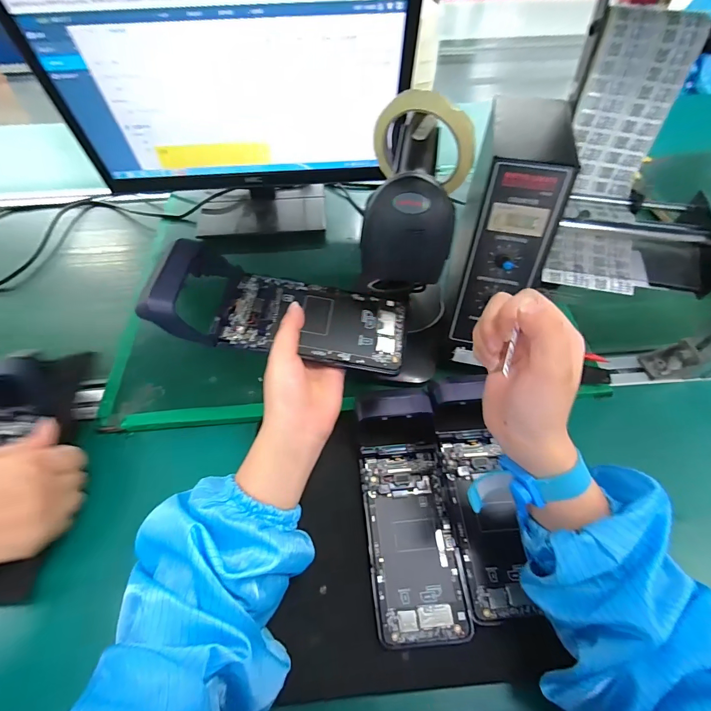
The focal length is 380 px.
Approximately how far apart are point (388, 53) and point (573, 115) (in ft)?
0.719

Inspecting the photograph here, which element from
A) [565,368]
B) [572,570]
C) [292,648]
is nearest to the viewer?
[565,368]

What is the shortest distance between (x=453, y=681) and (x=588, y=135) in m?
0.507

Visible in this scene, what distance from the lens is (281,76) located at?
0.464m

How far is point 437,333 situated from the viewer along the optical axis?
1.501 ft

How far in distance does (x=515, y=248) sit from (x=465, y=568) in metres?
0.298

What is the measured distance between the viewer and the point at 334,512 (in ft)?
1.238

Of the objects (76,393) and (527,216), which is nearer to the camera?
(527,216)

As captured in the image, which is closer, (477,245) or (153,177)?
(477,245)

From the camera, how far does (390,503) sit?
37.4 cm

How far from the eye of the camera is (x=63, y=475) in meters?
0.342

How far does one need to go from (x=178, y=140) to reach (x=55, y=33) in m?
0.151

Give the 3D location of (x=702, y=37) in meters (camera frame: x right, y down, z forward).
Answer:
(0.299, -0.275, 0.335)

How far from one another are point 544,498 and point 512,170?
27.4cm

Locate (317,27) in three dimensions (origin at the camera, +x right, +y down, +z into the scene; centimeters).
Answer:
(-4.3, -36.4, 41.6)

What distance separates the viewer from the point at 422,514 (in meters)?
0.371

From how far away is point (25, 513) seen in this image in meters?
0.312

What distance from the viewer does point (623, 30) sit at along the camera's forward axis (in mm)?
345

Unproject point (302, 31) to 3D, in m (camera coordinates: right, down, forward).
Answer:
(-0.060, -0.364, 0.419)

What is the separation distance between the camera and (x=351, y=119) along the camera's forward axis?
0.506m

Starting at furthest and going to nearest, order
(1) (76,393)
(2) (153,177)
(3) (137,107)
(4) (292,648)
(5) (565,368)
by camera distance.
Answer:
(2) (153,177) → (3) (137,107) → (1) (76,393) → (4) (292,648) → (5) (565,368)

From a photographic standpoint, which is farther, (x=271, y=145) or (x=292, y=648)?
(x=271, y=145)

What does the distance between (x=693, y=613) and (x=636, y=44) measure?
0.455 meters
